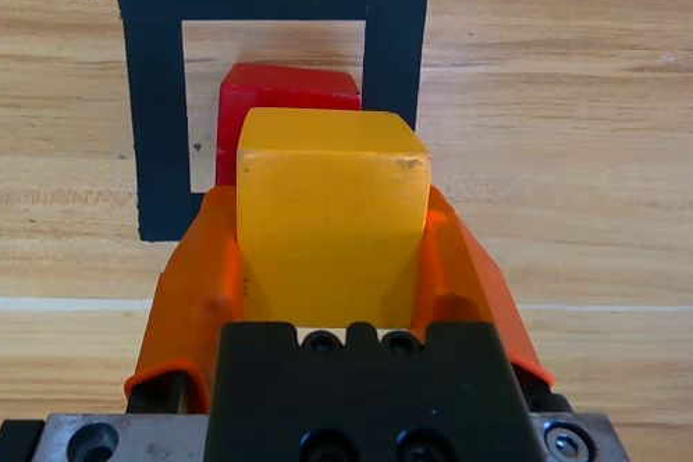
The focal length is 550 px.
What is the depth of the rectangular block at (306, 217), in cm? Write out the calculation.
Actual size ≈ 4.2 cm
Edges: (238, 215), (423, 221)
Size in pixels = sqrt((423 - 238)^2 + (221 - 215)^2) = 185 px
Distance from the camera = focal length * actual size / size in pixels = 550 * 4.2 / 185 = 12.5 cm
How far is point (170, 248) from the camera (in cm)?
21.3
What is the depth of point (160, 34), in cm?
18.6
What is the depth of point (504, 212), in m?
0.208
